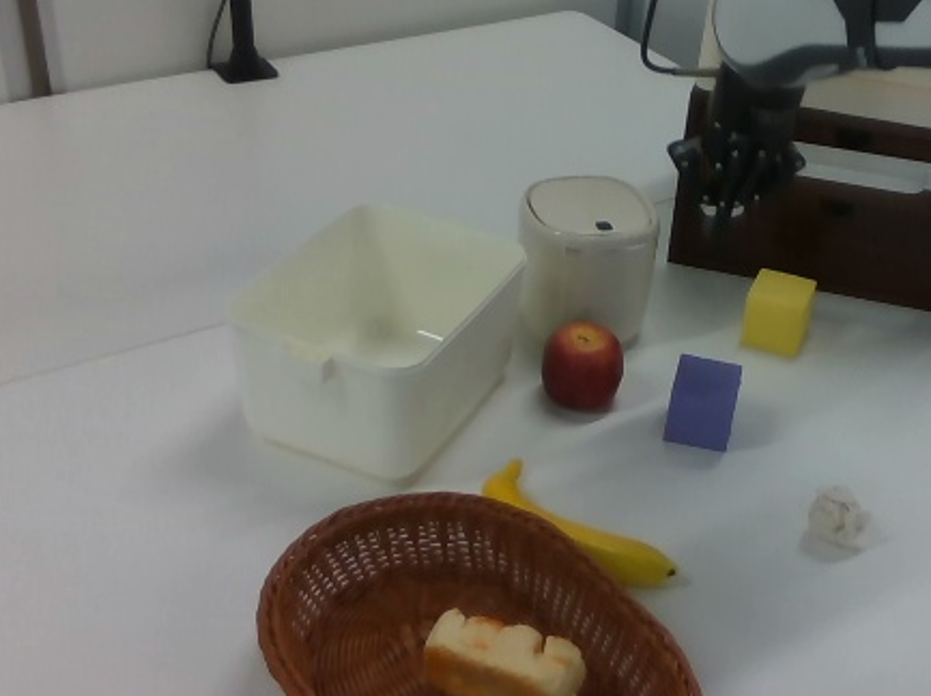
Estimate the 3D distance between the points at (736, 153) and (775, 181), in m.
0.061
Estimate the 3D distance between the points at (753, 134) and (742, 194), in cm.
8.5
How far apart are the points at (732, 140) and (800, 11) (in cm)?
25.8
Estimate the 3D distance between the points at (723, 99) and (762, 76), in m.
0.168
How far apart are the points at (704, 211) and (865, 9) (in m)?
0.373
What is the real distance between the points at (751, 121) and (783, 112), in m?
0.027
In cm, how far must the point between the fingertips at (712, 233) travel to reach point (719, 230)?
0.9
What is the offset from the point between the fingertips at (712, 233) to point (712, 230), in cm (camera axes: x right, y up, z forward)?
-0.1, 0.1, -1.8
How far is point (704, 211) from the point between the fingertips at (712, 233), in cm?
2.9
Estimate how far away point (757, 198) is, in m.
1.163
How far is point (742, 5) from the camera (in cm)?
88.8
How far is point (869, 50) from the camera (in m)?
0.829
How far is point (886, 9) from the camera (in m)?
0.810
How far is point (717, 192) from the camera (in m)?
1.146
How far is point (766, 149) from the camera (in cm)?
112.0
